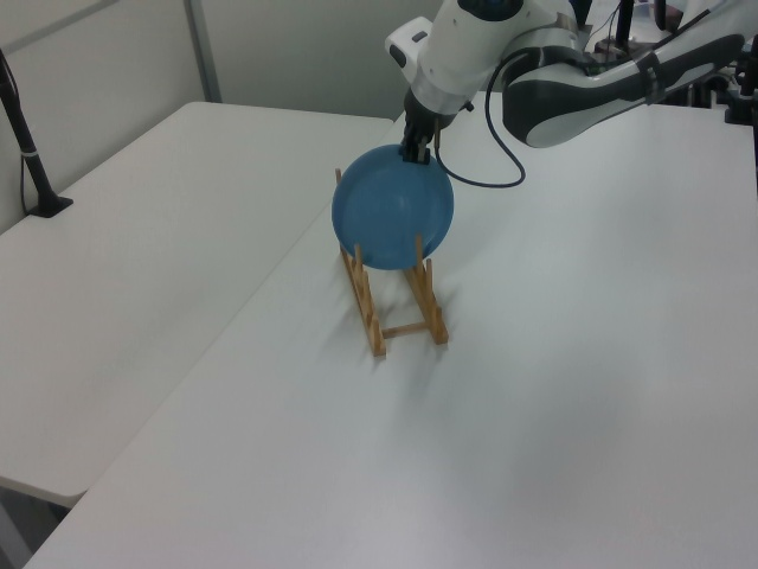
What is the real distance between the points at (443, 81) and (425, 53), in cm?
4.0
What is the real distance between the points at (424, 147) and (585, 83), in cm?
26.6
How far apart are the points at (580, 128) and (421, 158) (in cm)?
24.9
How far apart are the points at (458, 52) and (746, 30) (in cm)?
30.1
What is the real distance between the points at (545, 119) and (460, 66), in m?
0.116
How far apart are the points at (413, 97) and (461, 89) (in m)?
0.087
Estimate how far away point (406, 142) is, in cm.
105.3
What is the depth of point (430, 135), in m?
0.989
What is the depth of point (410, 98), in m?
0.952
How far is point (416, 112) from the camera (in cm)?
95.4
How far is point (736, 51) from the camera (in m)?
0.769
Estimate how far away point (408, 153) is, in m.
1.034
